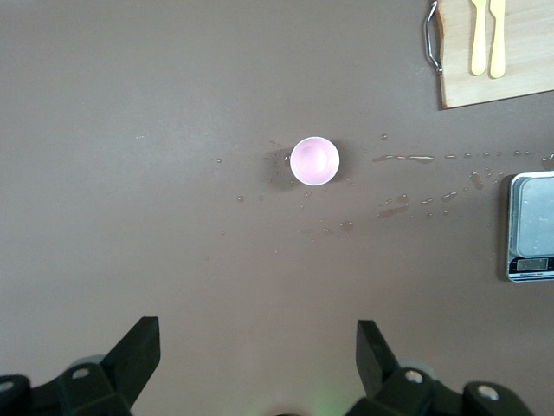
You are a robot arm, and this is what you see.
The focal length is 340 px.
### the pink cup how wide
around 8.4 cm

